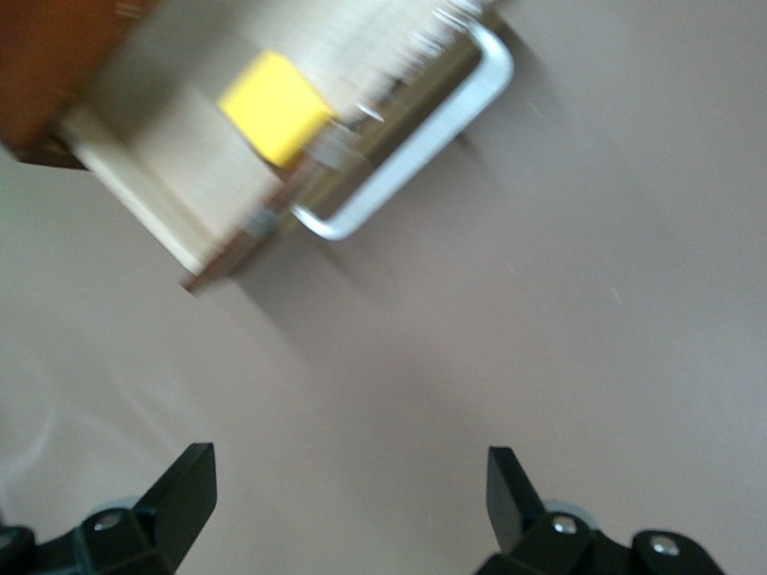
How far across, left or right, is the handle from the jaws? (in millimeters) Leave out the unit. Use signs: + is right. -> 76
How far across, left or right, is the yellow block from the jaws? (in millimeters) Leave out the unit. Count right as positive. -> -59
Would the hand remain short of the yellow block following a 80 mm forward move along its axis? (Y/N) -> Y
Teleop question: on the wrist feed, do I drive up or down to aim at the handle? -> up
In the approach direction, what's the distance between the fingertips and the handle? (in millimeters) Leave out the unit. -> 147
